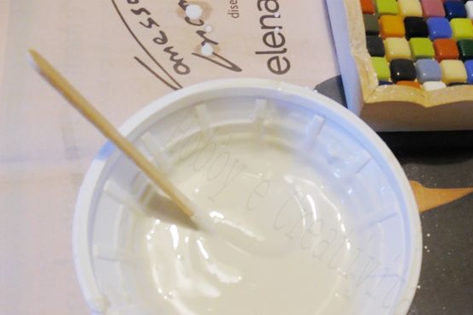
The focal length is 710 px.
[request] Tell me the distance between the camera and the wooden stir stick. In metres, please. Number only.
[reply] 0.211
